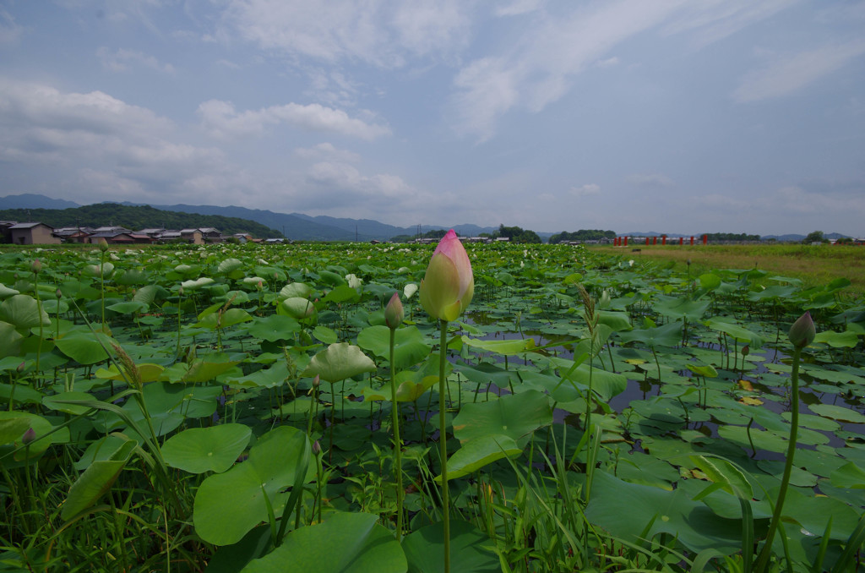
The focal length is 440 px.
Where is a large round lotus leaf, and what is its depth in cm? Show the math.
Position in the image: (660, 514)
Opposite edges: (592, 497), (740, 537)
Size in the image = √((740 - 592)² + (537 - 497)²) = 153 px
True size ≈ 28.2 cm
Distance from the camera = focal length · true size / size in the image = 440 · 28.2 / 153 = 81.1 cm
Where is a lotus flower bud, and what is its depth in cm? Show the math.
Position in the image: (447, 281)
Opposite edges: (442, 319), (453, 229)
Size in the image = √((453 - 442)² + (319 - 229)²) = 91 px
True size ≈ 13.5 cm
Distance from the camera = focal length · true size / size in the image = 440 · 13.5 / 91 = 65.3 cm
